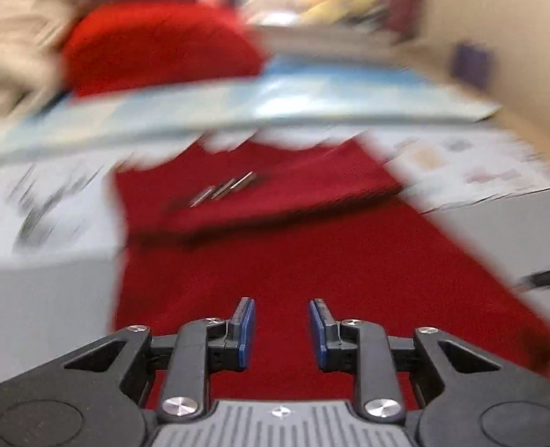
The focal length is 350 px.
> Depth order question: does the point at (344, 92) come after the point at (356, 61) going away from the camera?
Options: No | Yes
No
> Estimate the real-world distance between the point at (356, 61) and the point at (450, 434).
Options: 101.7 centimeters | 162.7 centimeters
162.7 centimeters
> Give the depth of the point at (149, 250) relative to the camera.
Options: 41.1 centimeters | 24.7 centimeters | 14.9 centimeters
41.1 centimeters
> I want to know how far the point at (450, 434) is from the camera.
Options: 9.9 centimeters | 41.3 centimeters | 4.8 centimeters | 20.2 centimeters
4.8 centimeters
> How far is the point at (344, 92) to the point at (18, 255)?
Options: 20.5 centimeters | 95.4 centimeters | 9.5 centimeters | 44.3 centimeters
95.4 centimeters
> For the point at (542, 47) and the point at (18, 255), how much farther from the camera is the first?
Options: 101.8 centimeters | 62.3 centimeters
62.3 centimeters
